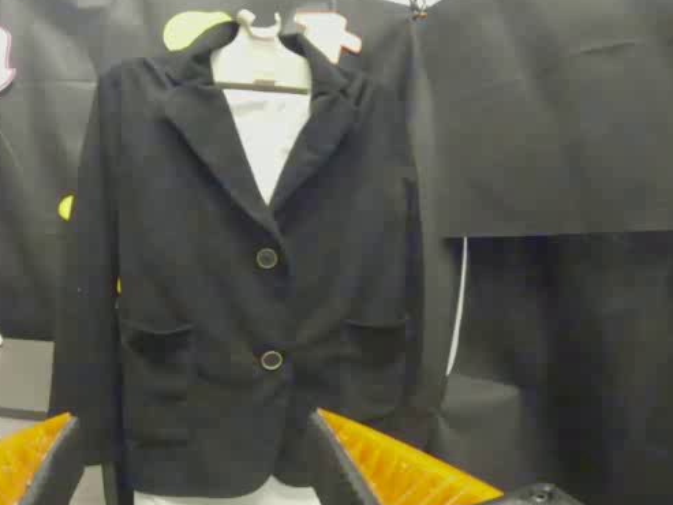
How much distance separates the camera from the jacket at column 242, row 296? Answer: 0.476 m or so.
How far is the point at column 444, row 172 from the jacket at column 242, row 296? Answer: That's roughly 0.793 m.
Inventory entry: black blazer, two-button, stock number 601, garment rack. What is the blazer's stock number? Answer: The blazer's stock number is 601.
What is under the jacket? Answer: A white garment is under the jacket.
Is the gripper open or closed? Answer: It's open
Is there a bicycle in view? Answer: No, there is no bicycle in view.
